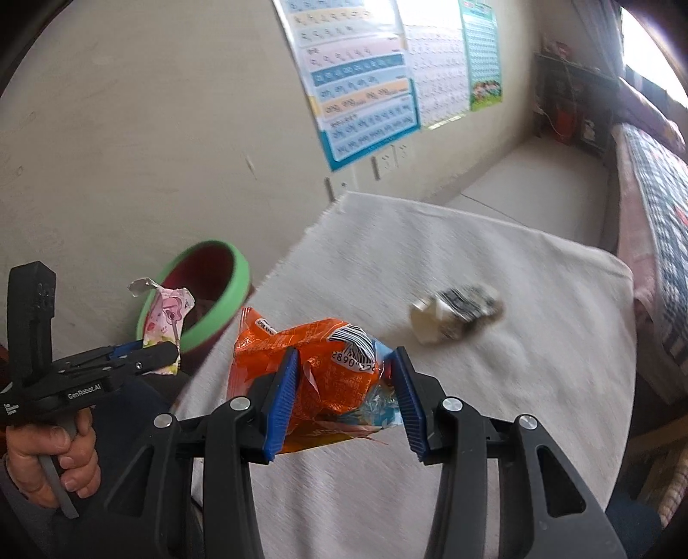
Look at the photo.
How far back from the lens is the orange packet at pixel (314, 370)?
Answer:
4.2 inches
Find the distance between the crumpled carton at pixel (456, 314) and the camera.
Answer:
9.3 inches
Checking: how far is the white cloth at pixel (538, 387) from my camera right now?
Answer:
8.1 inches
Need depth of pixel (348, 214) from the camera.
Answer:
17.2 inches
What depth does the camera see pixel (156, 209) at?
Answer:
17.2 inches
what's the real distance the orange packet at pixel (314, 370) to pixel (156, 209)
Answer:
21.5 inches
